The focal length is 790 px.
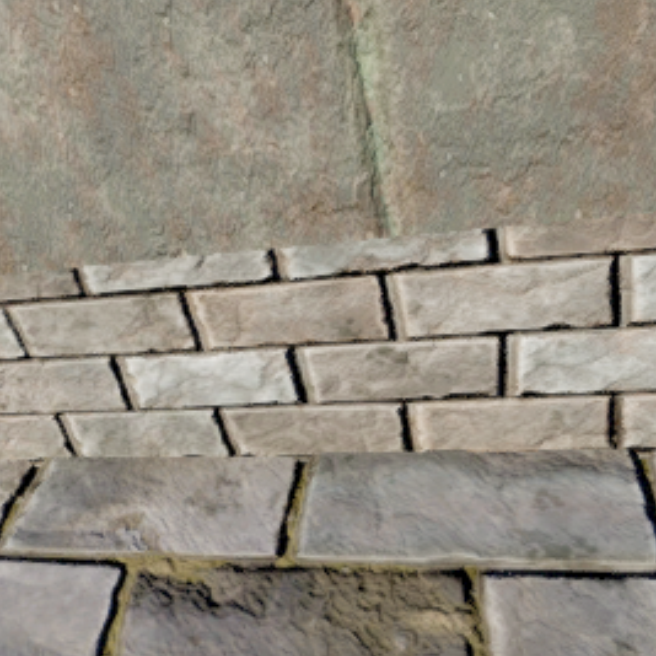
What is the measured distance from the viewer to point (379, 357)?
153cm

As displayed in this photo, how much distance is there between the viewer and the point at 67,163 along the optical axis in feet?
4.32

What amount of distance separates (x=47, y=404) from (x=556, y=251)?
3.60 ft

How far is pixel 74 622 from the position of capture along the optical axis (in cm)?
148

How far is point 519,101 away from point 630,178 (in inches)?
8.4

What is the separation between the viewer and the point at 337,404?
1.62 metres

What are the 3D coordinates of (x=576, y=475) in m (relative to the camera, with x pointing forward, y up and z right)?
(1.56, -0.25, 0.44)

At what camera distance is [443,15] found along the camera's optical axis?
111 cm

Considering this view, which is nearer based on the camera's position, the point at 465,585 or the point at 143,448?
the point at 465,585

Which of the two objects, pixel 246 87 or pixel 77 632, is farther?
pixel 77 632

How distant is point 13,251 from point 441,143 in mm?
824

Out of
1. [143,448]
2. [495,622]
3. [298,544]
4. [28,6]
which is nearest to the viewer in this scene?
[28,6]

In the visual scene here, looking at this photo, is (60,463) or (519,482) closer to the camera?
(519,482)

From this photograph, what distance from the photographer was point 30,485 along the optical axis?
176 centimetres

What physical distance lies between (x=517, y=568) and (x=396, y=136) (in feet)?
2.48

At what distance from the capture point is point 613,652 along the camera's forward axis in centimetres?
131

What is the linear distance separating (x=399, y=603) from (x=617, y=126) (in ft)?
2.82

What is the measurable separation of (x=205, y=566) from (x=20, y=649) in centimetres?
36

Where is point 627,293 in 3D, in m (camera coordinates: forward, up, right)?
(1.39, 0.07, 0.49)

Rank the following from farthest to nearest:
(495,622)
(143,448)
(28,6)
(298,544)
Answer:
(143,448) → (298,544) → (495,622) → (28,6)

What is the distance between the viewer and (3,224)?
4.63 ft

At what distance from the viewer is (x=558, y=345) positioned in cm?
147

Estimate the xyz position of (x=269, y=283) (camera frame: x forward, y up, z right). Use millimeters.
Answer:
(1449, 89, -114)
